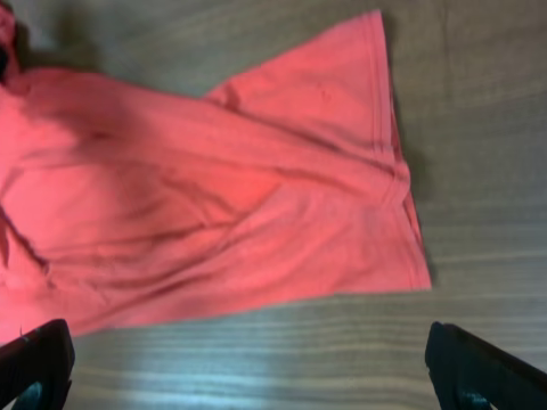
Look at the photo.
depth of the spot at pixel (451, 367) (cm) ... 8.6
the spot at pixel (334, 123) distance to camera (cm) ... 33.8
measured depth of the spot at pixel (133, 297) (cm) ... 40.9
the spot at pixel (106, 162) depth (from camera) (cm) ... 42.0
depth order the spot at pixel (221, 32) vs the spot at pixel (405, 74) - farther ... spot at pixel (221, 32)
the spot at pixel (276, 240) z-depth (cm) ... 35.9
